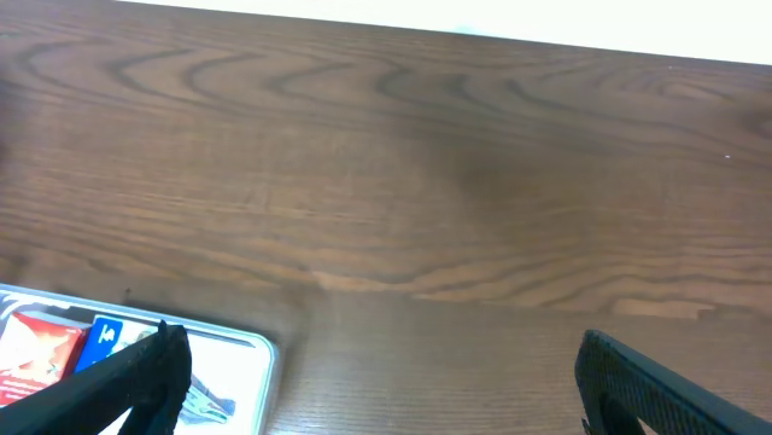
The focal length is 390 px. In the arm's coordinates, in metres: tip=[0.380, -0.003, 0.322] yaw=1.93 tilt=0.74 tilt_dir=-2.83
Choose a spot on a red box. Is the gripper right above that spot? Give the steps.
Red box: at (44, 338)
Spot straight below the gripper: (370, 347)
Error right in the picture ~ -0.296 m
Error up in the picture ~ 0.005 m
Picture right, in the arm's axes = (cos(yaw), sin(yaw)) = (cos(1.93), sin(1.93)) = (-0.352, 0.936)
Picture up, in the arm's axes = (-sin(yaw), cos(yaw)) = (-0.936, -0.352)
Move = error right * picture right + error up * picture up = -0.296 * (-0.352, 0.936) + 0.005 * (-0.936, -0.352) = (0.100, -0.279) m
New position = tip + move = (0.380, -0.003) + (0.100, -0.279) = (0.480, -0.282) m
Length of the move = sqrt(0.100**2 + (-0.279)**2) = 0.296 m
Lined up (within 0.02 m)? 0.296 >= 0.02, so no
